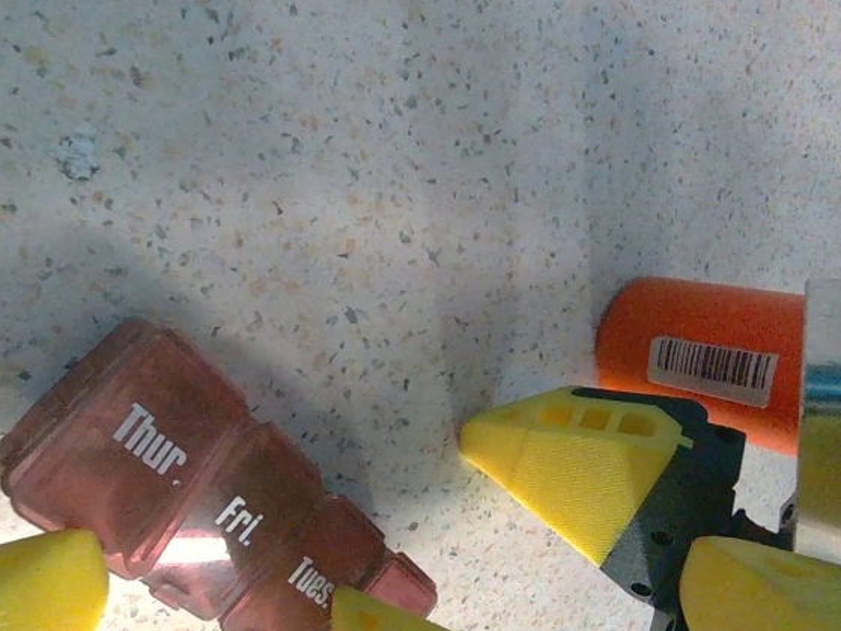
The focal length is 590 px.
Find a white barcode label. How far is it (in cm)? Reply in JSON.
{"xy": [736, 374], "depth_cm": 18.3}
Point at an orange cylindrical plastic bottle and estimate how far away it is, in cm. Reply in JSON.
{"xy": [719, 347], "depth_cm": 18.8}
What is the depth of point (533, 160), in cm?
18.5
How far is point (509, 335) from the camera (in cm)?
19.5
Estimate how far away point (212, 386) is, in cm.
11.4
